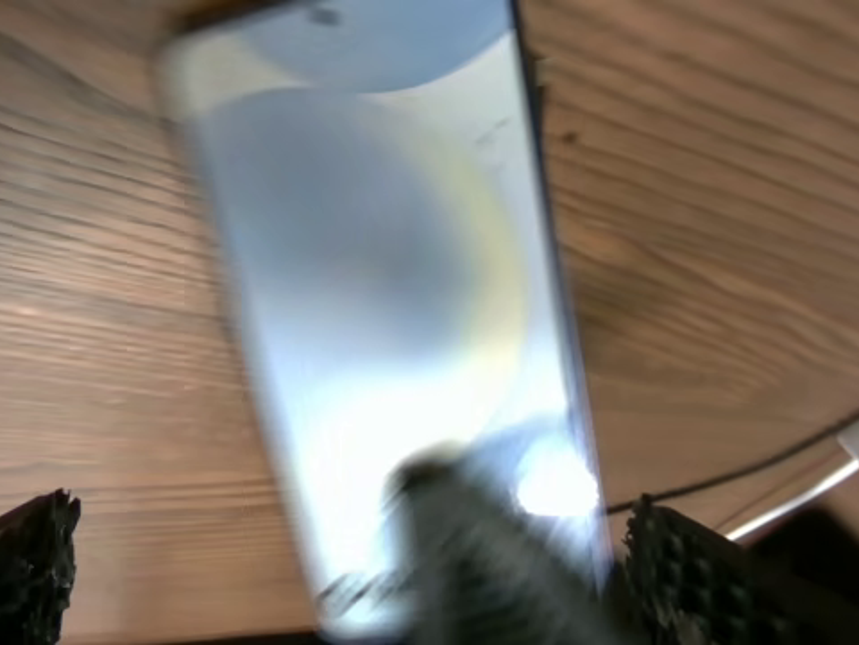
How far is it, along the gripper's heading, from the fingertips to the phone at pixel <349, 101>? 5.9 centimeters
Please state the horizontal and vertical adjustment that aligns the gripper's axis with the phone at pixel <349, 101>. 0.1 centimeters left; 6.0 centimeters up
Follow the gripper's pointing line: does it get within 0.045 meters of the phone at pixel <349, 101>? no
